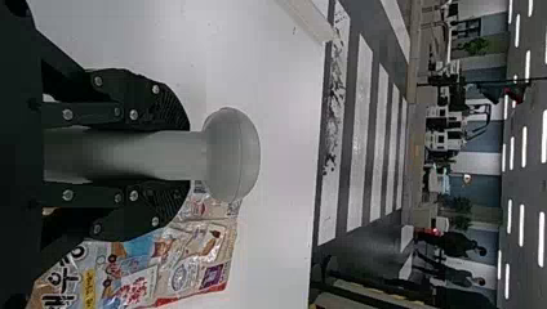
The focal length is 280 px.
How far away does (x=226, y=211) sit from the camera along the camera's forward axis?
1.034 ft

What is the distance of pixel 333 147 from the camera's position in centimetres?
265.4

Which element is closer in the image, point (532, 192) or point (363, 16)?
point (363, 16)

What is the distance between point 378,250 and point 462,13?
11931 mm

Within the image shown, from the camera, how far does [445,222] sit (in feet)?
34.12

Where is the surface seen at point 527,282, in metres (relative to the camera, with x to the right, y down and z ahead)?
(6.470, 3.370, 7.245)

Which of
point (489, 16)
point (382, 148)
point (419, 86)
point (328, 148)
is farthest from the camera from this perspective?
point (489, 16)

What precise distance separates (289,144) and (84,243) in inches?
14.56

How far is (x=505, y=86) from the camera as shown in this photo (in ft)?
16.83

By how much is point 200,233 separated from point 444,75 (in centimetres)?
881.9

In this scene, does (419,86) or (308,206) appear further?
(419,86)

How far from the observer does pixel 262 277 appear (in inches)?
18.38

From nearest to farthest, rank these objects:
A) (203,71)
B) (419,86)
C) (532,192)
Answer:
(203,71) → (419,86) → (532,192)

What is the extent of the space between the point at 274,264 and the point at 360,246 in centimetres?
338.7

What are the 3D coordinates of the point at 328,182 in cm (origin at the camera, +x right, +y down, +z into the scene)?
(46.5, 26.7, 259.0)

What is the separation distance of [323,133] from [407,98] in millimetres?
4286

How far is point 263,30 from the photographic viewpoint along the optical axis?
17.65 inches

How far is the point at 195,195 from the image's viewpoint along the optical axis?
0.28 m

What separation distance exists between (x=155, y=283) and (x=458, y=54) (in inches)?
567.63

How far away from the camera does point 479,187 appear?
1147.3 centimetres

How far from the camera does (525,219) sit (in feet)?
25.57

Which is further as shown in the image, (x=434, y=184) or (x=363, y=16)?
(x=434, y=184)

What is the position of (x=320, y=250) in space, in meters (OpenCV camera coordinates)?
(0.382, 0.872, 2.507)
